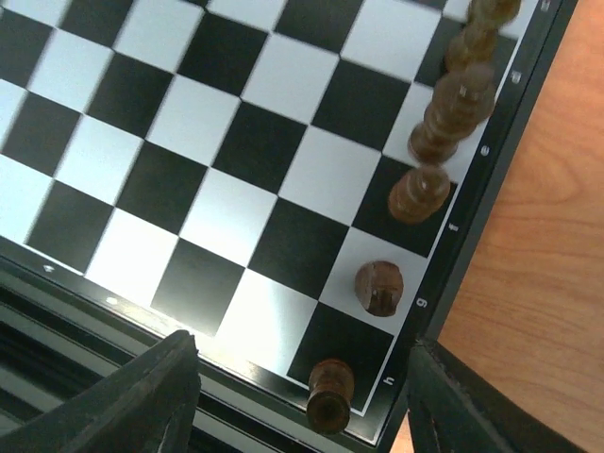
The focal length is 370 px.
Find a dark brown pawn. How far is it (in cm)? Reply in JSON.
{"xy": [332, 377], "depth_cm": 12.7}
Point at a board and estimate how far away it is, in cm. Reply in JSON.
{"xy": [204, 158], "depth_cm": 15.5}
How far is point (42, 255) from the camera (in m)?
0.160
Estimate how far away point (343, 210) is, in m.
0.146
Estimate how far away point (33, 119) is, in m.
0.166
